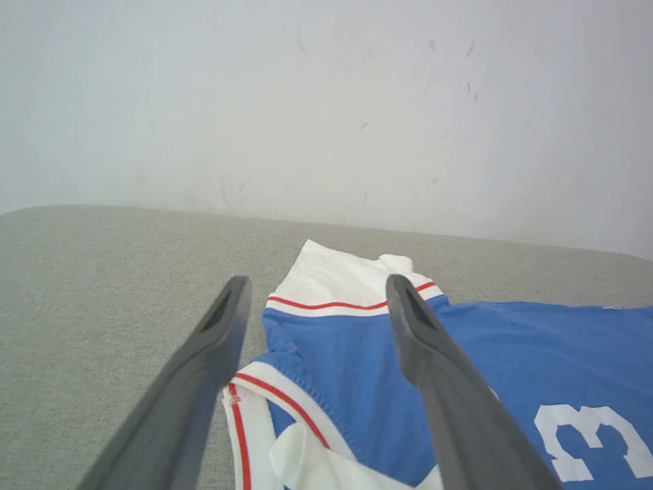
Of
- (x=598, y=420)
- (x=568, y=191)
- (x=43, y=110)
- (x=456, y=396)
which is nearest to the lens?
(x=456, y=396)

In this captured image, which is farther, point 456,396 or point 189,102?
point 189,102

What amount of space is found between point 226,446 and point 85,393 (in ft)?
0.34

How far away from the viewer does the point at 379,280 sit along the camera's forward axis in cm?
35.2

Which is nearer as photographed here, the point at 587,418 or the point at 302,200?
the point at 587,418

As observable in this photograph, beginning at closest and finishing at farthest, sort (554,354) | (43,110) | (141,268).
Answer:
(554,354) → (141,268) → (43,110)

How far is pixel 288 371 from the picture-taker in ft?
0.79

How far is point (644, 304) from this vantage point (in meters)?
0.40

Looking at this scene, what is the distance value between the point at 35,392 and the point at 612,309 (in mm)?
537

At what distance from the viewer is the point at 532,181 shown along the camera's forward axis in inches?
25.43

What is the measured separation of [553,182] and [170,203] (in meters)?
0.74

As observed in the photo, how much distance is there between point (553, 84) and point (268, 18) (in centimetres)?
47.6

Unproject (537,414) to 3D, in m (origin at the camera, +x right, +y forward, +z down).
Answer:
(0.155, 0.245, 0.125)

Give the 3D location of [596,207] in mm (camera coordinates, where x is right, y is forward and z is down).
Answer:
(566, 687, -78)

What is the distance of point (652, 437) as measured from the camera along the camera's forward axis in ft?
0.80

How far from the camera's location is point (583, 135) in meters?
0.60

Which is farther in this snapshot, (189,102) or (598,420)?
(189,102)

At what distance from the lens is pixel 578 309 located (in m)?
0.36

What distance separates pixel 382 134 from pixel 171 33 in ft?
1.18

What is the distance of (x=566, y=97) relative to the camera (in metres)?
0.56

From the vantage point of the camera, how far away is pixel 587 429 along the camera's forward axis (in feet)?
0.79

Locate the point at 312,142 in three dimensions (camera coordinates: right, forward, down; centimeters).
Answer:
(-2.5, 58.2, -17.8)

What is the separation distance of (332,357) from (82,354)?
0.18 meters
